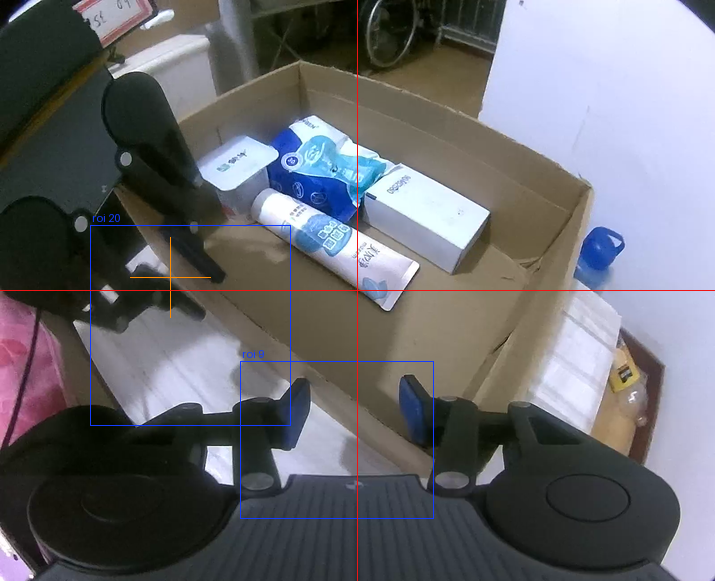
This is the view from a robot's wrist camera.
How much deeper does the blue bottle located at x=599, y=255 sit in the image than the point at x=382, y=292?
24 cm farther.
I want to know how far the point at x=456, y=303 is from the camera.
27 cm from the camera.
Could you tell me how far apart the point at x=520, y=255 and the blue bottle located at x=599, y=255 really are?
Around 37 cm.
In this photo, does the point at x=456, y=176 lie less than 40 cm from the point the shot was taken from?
Yes.
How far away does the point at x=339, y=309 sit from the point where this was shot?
That's 26 cm.
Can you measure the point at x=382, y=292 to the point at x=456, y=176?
Approximately 12 cm.
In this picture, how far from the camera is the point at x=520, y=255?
The point at x=520, y=255 sits about 28 cm away.
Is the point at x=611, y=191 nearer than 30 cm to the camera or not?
No.
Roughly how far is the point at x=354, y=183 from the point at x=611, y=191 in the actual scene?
~54 cm
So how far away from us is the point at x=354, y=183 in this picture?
The point at x=354, y=183 sits about 28 cm away.
